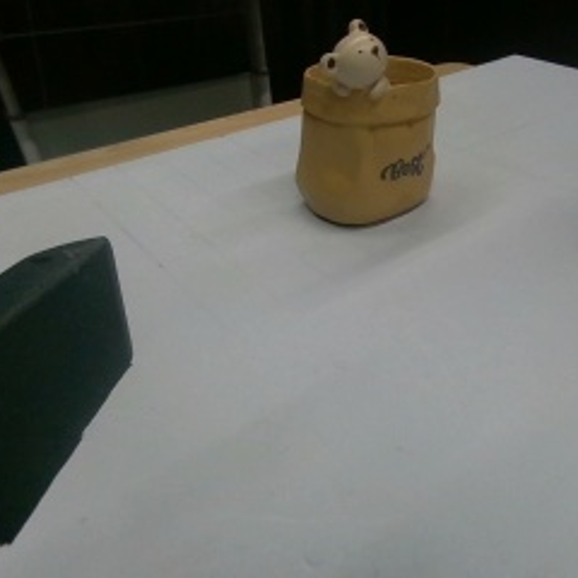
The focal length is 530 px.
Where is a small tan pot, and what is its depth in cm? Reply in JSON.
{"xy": [367, 160], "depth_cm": 28.0}
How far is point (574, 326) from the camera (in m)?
0.234
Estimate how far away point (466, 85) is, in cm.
55.1
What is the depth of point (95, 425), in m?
0.189
